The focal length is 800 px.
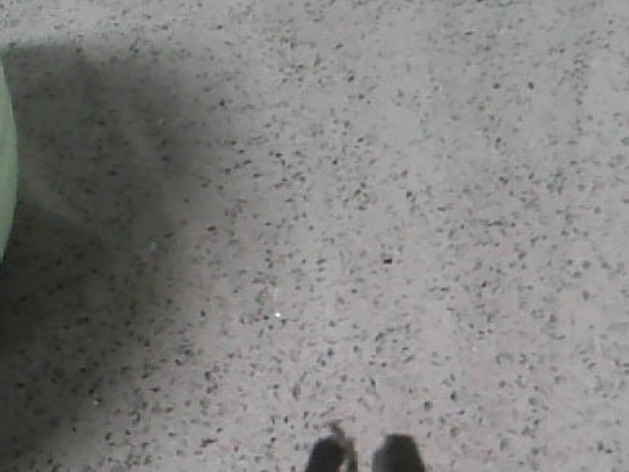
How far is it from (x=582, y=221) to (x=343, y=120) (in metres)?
0.09

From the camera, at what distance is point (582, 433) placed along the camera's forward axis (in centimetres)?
19.9

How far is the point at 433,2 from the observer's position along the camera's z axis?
0.32 meters

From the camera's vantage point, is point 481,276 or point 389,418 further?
point 481,276

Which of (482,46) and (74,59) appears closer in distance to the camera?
(482,46)

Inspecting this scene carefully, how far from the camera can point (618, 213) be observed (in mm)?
239

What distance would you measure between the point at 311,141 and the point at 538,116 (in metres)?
0.08

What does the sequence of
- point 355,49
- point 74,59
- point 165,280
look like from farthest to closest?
1. point 74,59
2. point 355,49
3. point 165,280

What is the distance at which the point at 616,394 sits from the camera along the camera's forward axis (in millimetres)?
204

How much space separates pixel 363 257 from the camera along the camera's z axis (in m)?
0.25

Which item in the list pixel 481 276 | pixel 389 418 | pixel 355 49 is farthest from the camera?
pixel 355 49

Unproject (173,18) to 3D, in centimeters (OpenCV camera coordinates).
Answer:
(-5.7, -8.9, 33.9)

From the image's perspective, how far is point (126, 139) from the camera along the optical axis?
0.982 feet

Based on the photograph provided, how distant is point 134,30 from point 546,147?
17.8 centimetres

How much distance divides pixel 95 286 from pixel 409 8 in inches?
6.29

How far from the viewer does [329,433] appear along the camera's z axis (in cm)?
21.3

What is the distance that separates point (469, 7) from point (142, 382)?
0.19m

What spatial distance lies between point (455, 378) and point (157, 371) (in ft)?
0.28

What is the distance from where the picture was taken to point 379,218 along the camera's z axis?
10.04 inches

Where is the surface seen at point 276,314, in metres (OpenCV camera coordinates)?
(-0.011, 0.024, 0.239)

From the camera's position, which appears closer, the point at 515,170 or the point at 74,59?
the point at 515,170

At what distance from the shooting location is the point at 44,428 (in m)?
0.23

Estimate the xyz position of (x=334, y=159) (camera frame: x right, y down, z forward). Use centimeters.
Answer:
(0.7, -2.6, 27.5)
